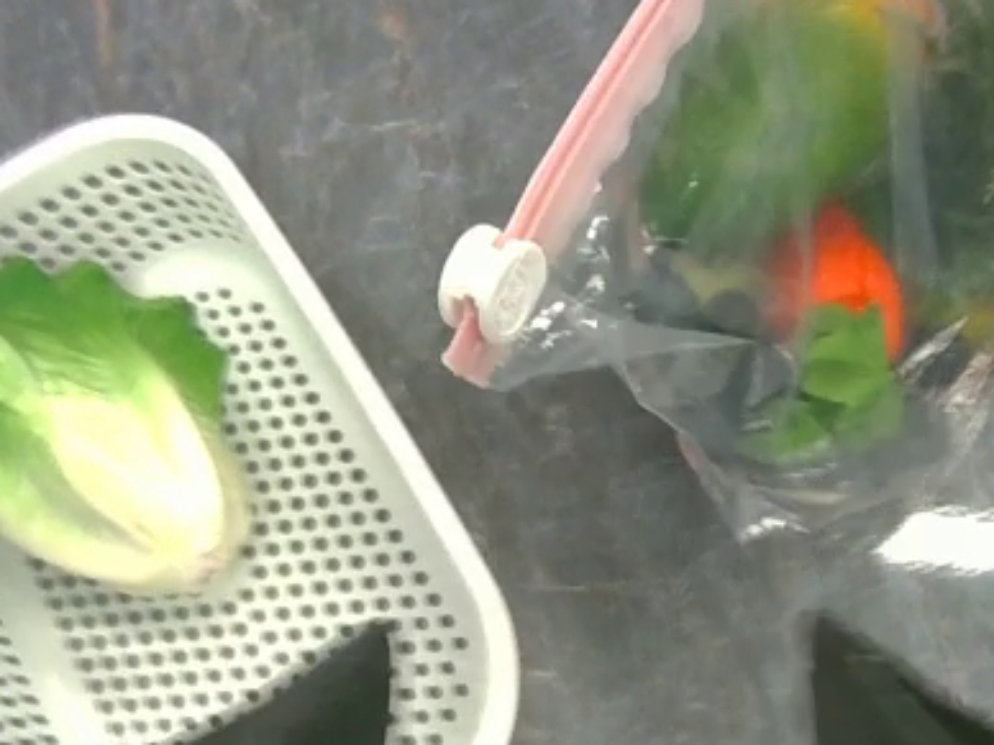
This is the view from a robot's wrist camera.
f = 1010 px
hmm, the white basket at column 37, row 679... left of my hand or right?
Easy: left.

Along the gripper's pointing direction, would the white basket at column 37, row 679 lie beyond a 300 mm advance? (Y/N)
N

